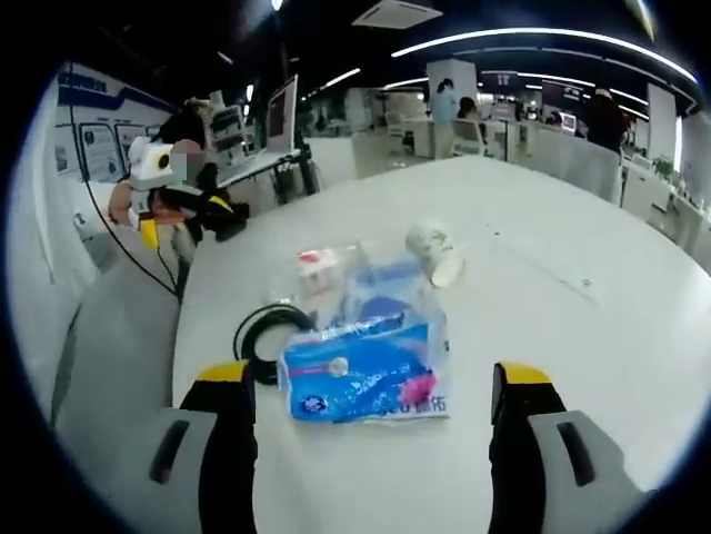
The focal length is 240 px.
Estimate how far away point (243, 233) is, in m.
0.569
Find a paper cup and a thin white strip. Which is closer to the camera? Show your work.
Paper cup: pixel (428, 241), depth ~ 30.7 cm
Thin white strip: pixel (351, 72), depth ~ 384.9 cm
Comparison: 30.7 < 384.9
Closer: paper cup
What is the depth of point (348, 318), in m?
0.280
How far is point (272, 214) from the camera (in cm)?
64.8
